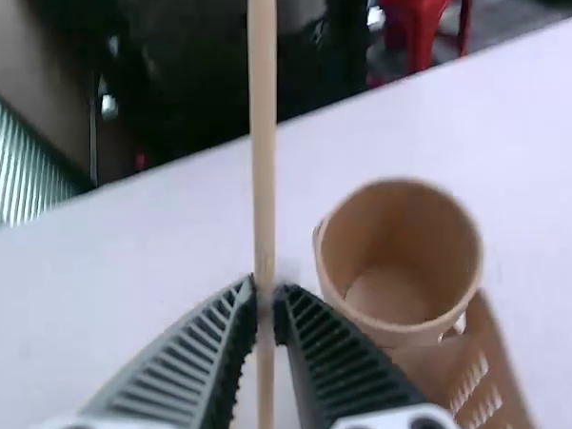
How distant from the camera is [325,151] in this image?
483mm

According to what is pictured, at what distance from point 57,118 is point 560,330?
1.195 metres

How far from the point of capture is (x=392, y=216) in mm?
236

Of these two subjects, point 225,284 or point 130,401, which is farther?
point 225,284

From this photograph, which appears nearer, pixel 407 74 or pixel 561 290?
pixel 561 290

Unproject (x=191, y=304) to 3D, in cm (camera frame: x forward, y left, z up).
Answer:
(41.0, 9.0, -8.6)

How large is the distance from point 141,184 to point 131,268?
11.4 cm

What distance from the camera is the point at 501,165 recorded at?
0.426 meters

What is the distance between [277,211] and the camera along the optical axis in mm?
452

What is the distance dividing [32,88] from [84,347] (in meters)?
0.902

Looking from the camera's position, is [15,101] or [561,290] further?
[15,101]

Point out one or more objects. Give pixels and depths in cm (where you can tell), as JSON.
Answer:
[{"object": "basket wall", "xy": [485, 382], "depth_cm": 21.7}, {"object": "cup", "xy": [400, 259], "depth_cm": 25.9}, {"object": "chopstick", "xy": [261, 126]}]

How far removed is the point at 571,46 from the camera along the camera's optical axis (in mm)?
497

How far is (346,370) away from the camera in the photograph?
0.093 metres

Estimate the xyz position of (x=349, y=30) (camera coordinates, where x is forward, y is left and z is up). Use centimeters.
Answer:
(74.3, -11.0, 31.7)

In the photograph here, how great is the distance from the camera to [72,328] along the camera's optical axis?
421mm

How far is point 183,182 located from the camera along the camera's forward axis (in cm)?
50.1

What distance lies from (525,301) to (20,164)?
1.084m
